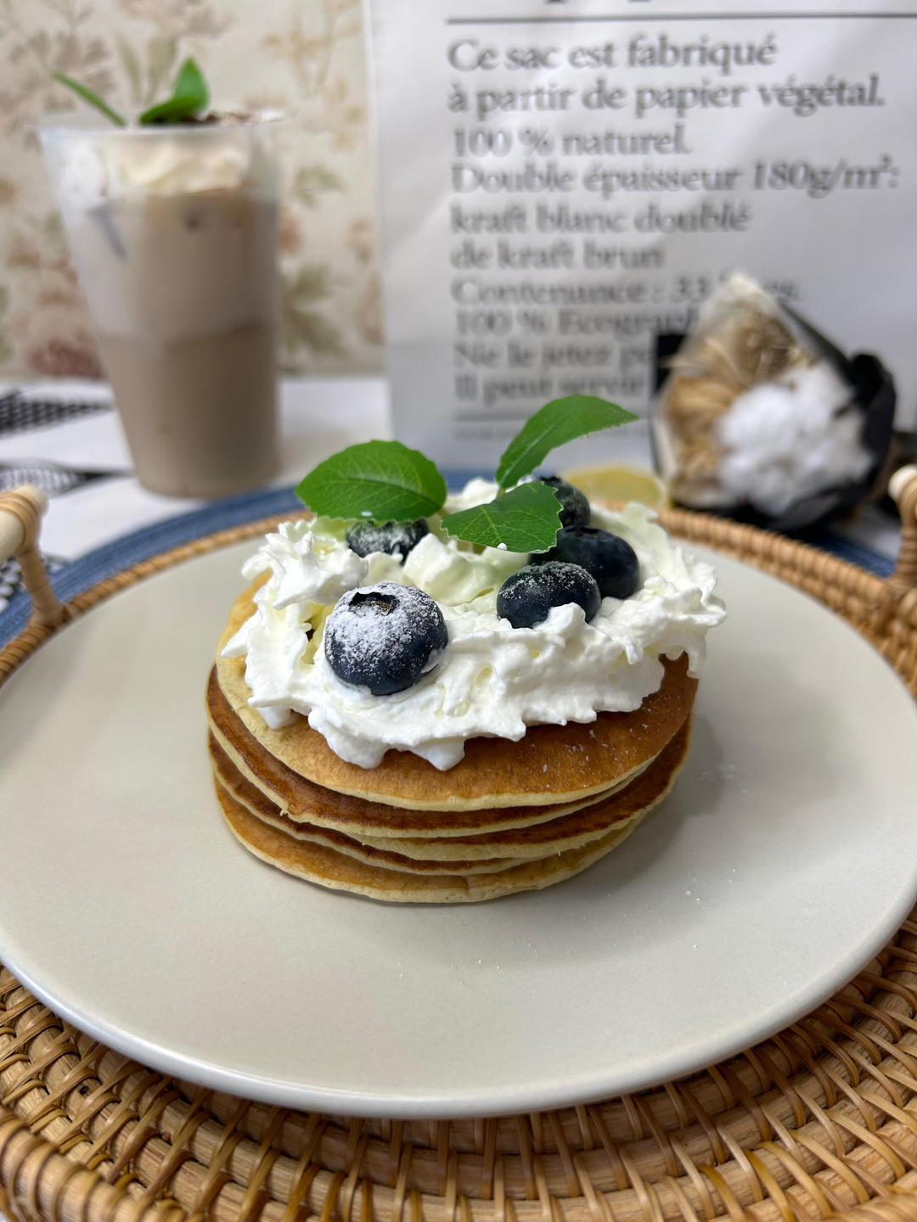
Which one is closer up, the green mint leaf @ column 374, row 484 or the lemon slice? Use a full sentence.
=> Of the green mint leaf @ column 374, row 484 and the lemon slice, the lower depth value goes to the green mint leaf.
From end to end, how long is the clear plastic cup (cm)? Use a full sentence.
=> The physical length of the clear plastic cup comes to roughly 11.2 cm.
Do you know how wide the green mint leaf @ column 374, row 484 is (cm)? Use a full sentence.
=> To fit around the green mint leaf @ column 374, row 484, the fingers should spread 1.6 cm.
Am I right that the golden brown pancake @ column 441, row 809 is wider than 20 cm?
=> No
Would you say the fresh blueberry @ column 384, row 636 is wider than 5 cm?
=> No
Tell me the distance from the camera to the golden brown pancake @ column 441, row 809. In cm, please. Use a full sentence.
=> The golden brown pancake @ column 441, row 809 lies at roughly 22.5 cm from the camera.
